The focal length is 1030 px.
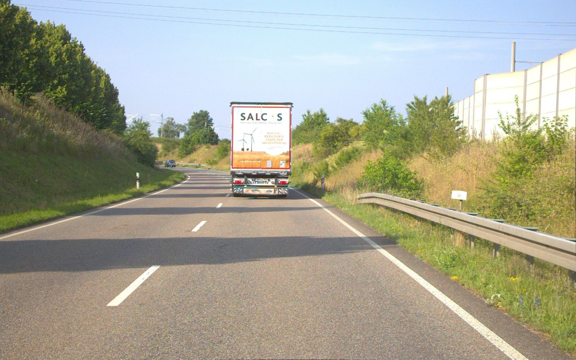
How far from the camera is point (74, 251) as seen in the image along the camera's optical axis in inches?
674

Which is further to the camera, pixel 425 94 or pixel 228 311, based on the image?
pixel 425 94

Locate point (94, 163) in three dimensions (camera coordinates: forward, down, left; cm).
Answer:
(5981, -74, 1115)

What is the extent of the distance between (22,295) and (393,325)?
4392 mm

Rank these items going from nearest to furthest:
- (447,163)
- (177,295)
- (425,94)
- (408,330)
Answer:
1. (408,330)
2. (177,295)
3. (447,163)
4. (425,94)

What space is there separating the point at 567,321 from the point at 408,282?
383 cm

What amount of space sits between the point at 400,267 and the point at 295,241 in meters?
4.69

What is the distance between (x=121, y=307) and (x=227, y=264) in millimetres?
4743

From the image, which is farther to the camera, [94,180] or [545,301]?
[94,180]

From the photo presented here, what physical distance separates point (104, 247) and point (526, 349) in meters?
10.8

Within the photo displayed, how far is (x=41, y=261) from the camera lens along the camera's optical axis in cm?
1550

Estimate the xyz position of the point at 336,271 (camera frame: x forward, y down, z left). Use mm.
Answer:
(14414, 1320, -711)

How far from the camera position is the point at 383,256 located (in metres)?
16.6

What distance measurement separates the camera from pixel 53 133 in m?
55.5

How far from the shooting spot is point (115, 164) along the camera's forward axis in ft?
221

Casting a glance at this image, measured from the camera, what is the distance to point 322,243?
19013 mm

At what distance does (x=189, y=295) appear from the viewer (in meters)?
11.7

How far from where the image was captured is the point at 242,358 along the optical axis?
26.3 feet

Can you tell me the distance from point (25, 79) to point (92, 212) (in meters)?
27.1

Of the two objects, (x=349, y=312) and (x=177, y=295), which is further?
(x=177, y=295)

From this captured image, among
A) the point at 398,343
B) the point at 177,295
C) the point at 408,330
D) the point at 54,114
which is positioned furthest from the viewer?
the point at 54,114

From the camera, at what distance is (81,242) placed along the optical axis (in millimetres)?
18799

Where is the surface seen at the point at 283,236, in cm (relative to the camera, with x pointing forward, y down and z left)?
(2068, 120, 6)
